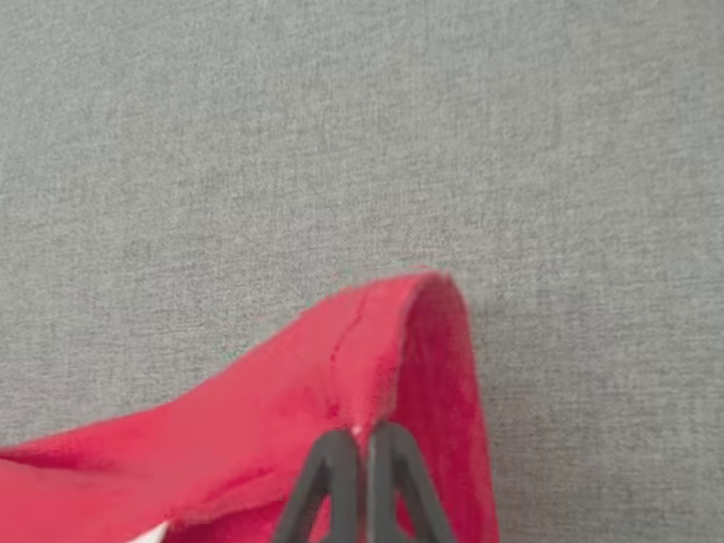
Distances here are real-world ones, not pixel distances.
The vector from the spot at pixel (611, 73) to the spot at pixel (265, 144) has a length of 9.5 cm.
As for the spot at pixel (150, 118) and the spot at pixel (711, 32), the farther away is the spot at pixel (150, 118).
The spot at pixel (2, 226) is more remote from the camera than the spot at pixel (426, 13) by 6.7 cm.
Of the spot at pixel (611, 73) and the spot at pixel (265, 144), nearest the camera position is the spot at pixel (611, 73).
